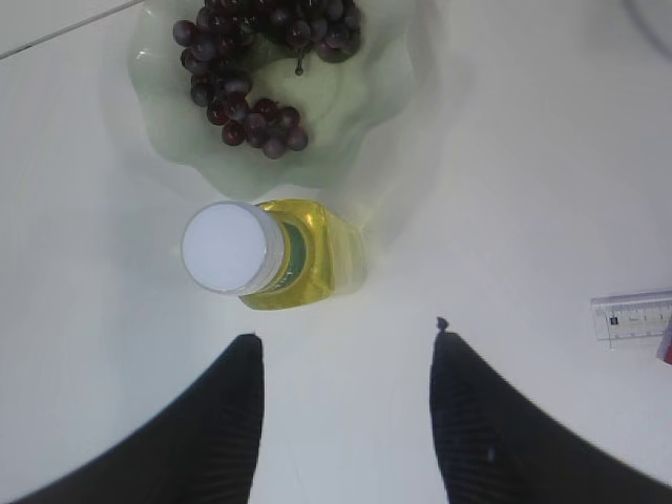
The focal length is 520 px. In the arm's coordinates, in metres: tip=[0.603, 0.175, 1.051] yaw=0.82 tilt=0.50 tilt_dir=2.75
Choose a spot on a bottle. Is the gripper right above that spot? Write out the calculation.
Bottle: pixel (280, 254)
Spot straight below the gripper: (411, 311)
Gap right in the picture ≈ -0.048 m
Gap up in the picture ≈ 0.033 m
Picture right, in the arm's axes = (cos(yaw), sin(yaw)) = (cos(0.82), sin(0.82)) = (0.682, 0.731)
Picture up, in the arm's axes = (-sin(yaw), cos(yaw)) = (-0.731, 0.682)
Move = gap right × picture right + gap up × picture up = -0.048 × (0.682, 0.731) + 0.033 × (-0.731, 0.682) = (-0.057, -0.013) m
New position = tip + move = (0.603, 0.175) + (-0.057, -0.013) = (0.546, 0.162) m
Length of the move = √((-0.057)² + (-0.013)²) = 0.058 m
Lined up (within 0.02 m)? 0.058 ≥ 0.02, so no
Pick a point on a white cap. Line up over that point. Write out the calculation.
White cap: pixel (232, 242)
Spot straight below the gripper: (411, 311)
Gap right in the picture ≈ -0.063 m
Gap up in the picture ≈ 0.038 m
Picture right, in the arm's axes = (cos(yaw), sin(yaw)) = (cos(0.82), sin(0.82)) = (0.682, 0.731)
Picture up, in the arm's axes = (-sin(yaw), cos(yaw)) = (-0.731, 0.682)
Move = gap right × picture right + gap up × picture up = -0.063 × (0.682, 0.731) + 0.038 × (-0.731, 0.682) = (-0.071, -0.020) m
New position = tip + move = (0.603, 0.175) + (-0.071, -0.020) = (0.532, 0.155) m
Length of the move = √((-0.071)² + (-0.020)²) = 0.074 m
Lined up already (within 0.02 m)? 0.074 ≥ 0.02, so no
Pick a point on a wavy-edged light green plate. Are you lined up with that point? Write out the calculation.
Wavy-edged light green plate: pixel (343, 99)
Spot straight below the gripper: (411, 311)
Gap right in the picture ≈ -0.053 m
Gap up in the picture ≈ 0.173 m
Picture right, in the arm's axes = (cos(yaw), sin(yaw)) = (cos(0.82), sin(0.82)) = (0.682, 0.731)
Picture up, in the arm's axes = (-sin(yaw), cos(yaw)) = (-0.731, 0.682)
Move = gap right × picture right + gap up × picture up = -0.053 × (0.682, 0.731) + 0.173 × (-0.731, 0.682) = (-0.163, 0.079) m
New position = tip + move = (0.603, 0.175) + (-0.163, 0.079) = (0.440, 0.254) m
Length of the move = √((-0.163)² + 0.079²) = 0.181 m
Lined up (within 0.02 m)? 0.181 ≥ 0.02, so no
